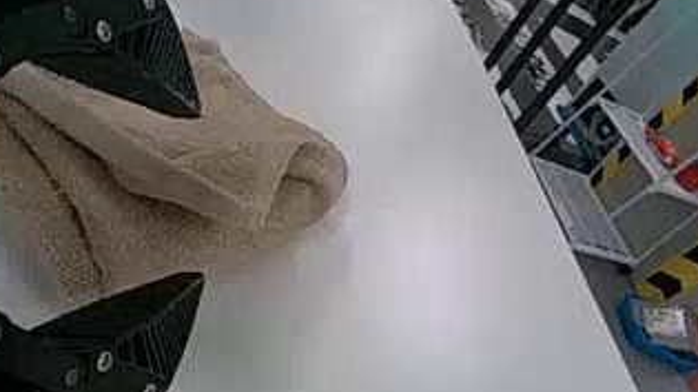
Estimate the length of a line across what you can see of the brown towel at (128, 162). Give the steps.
Physical size ≈ 19.1 cm
Edges: (6, 197), (287, 117)
Size in the image = √((287 - 6)² + (197 - 117)²) = 292 px
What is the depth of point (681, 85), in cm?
219.2
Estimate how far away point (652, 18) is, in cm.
236.0
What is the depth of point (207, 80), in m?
0.363
